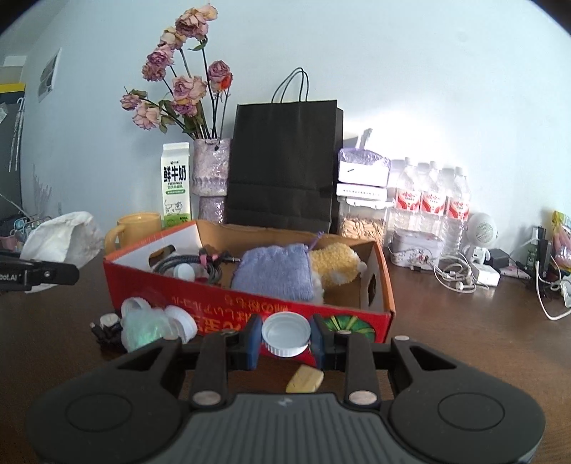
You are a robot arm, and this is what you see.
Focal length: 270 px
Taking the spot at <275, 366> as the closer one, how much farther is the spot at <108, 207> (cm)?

74.7

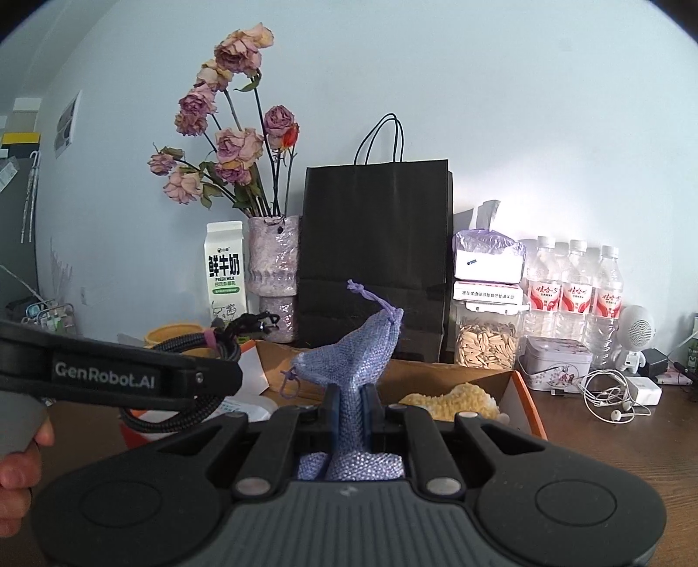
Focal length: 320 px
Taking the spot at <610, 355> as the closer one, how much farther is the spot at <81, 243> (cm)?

66.7

